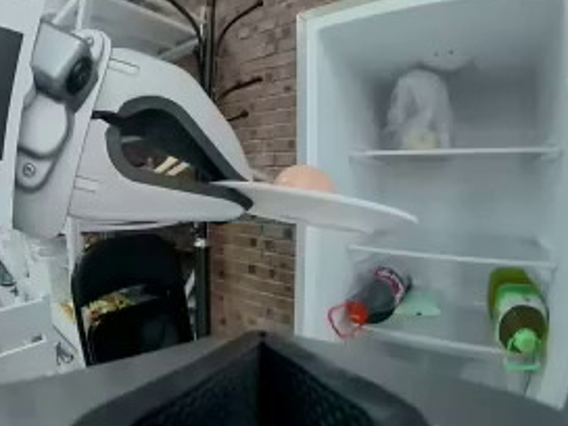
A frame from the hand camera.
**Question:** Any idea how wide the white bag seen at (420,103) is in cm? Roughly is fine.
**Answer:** Probably around 14 cm.

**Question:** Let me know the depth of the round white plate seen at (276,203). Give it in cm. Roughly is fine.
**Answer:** It's roughly 20 cm from the lens.

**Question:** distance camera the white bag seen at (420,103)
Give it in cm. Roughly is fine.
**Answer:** It's about 66 cm away.

